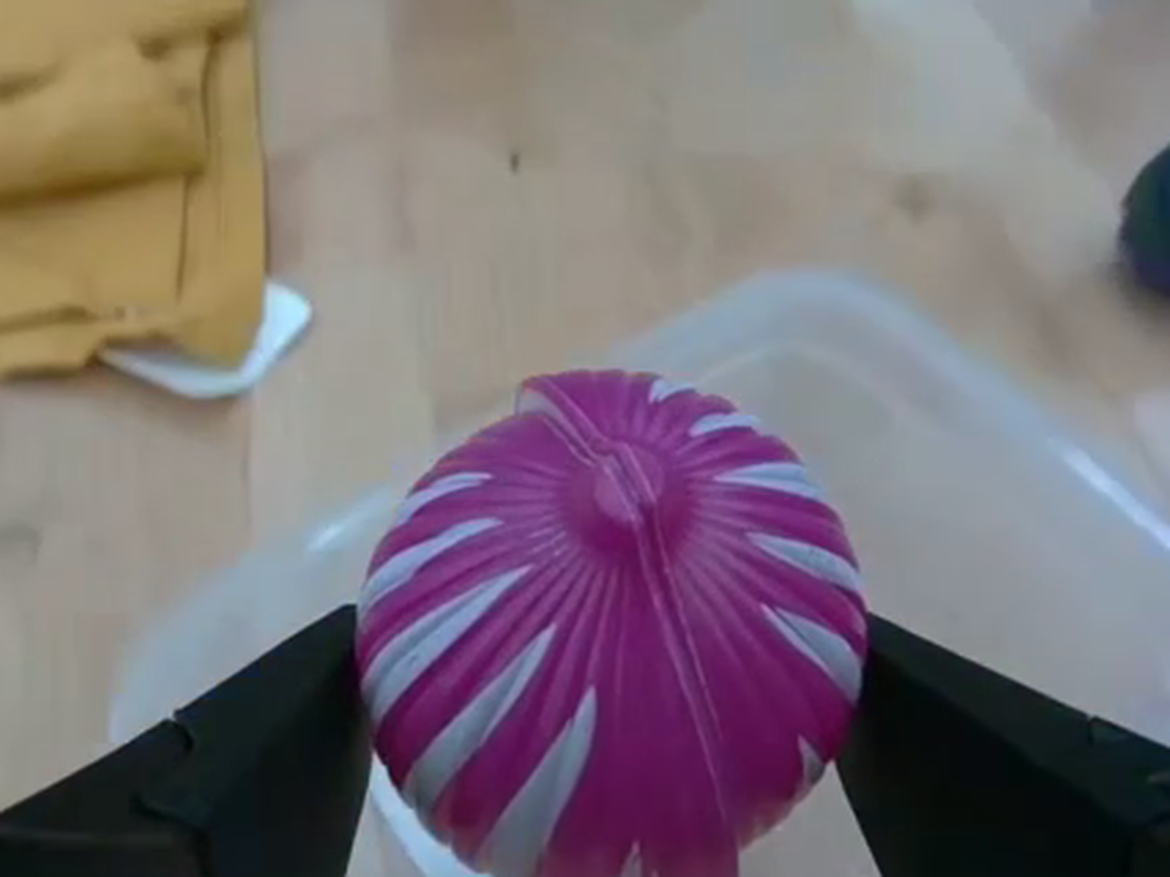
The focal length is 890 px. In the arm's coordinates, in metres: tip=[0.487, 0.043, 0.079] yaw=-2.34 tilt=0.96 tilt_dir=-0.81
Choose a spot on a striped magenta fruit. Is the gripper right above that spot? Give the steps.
Striped magenta fruit: pixel (616, 627)
Spot straight below the gripper: (610, 655)
Offset right in the picture: about -0.004 m
Offset up in the picture: about -0.011 m (as if seen from straight overhead; perspective puts the point's pixel above the landing spot)
Picture right, in the arm's axes = (cos(yaw), sin(yaw)) = (cos(-2.34), sin(-2.34)) = (-0.696, -0.718)
Picture up, in the arm's axes = (-sin(yaw), cos(yaw)) = (0.718, -0.696)
Move = offset right * picture right + offset up * picture up = -0.004 * (-0.696, -0.718) + (-0.011) * (0.718, -0.696) = (-0.005, 0.011) m
New position = tip + move = (0.487, 0.043) + (-0.005, 0.011) = (0.482, 0.054) m
Length of the move = sqrt((-0.005)^2 + 0.011^2) = 0.012 m
Lined up (within 0.02 m)? 0.012 < 0.02, so yes
